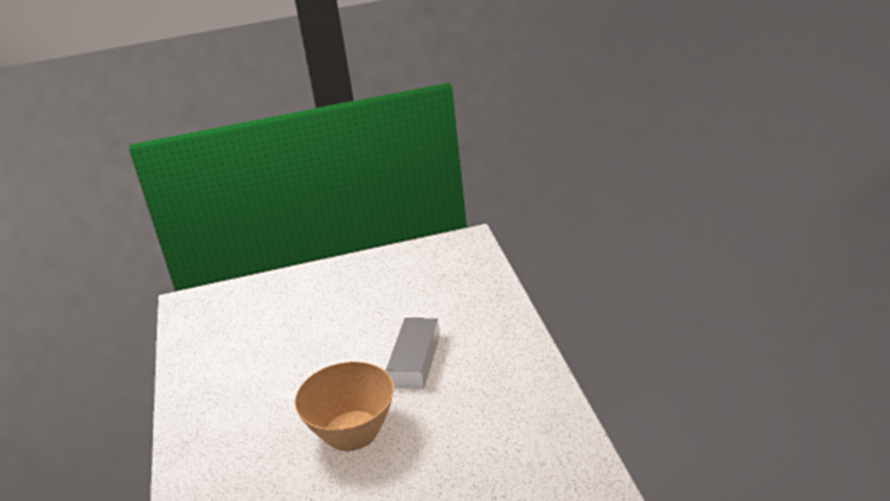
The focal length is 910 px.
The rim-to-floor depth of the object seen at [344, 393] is 5.9 cm.
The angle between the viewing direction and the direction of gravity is 57 degrees.
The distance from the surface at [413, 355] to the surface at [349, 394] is 9.9 cm.
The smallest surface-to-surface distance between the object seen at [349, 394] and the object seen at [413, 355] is 3.5 cm.
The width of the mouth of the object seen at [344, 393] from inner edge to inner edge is 11.7 cm.
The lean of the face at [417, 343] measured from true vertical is 90 degrees.
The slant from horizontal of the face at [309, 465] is 0 degrees.
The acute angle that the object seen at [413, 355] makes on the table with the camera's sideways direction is 79 degrees.
